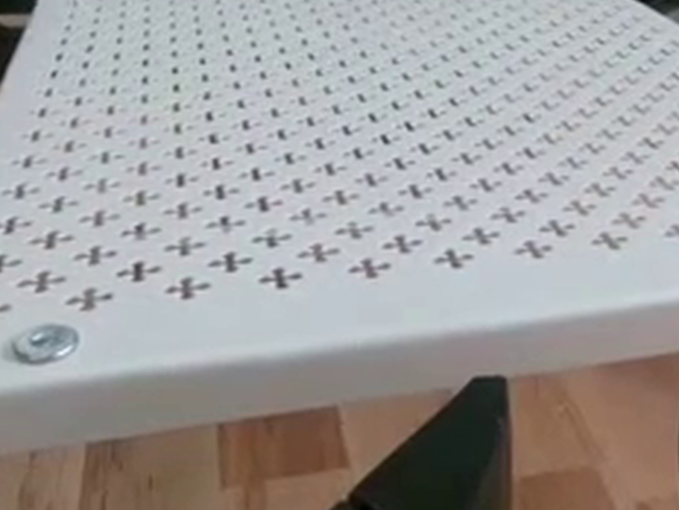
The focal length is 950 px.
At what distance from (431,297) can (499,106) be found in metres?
0.102

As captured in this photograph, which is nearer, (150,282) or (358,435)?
(150,282)

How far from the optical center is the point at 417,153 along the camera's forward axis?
22.5cm

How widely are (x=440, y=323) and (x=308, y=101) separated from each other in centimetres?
11.5

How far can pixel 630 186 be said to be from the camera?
0.670 ft

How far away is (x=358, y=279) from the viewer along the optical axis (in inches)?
6.74

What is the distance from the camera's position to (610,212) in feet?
0.631

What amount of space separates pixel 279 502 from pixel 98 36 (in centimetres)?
15.9

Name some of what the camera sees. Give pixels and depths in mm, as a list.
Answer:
- platform (443, 136): 234 mm

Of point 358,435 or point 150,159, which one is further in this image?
point 358,435

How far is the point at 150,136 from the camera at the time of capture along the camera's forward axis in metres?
0.237

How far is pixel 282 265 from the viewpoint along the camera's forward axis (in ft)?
0.584

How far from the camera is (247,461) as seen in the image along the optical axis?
0.338 m

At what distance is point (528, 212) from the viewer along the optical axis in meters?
0.194

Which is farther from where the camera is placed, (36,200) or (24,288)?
(36,200)

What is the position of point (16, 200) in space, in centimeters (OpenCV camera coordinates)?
(-6.4, -1.1, 20.6)

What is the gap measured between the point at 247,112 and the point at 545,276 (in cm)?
10.9

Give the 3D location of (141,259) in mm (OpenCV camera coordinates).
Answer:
(-35, 1, 182)
